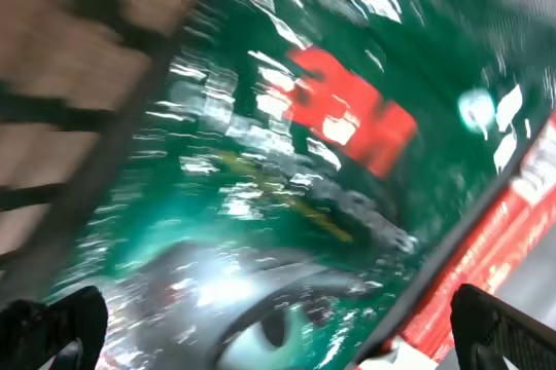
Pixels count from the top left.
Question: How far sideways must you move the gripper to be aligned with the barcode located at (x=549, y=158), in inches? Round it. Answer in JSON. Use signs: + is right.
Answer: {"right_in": 5}

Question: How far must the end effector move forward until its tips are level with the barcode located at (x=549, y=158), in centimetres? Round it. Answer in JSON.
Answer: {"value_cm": 7}

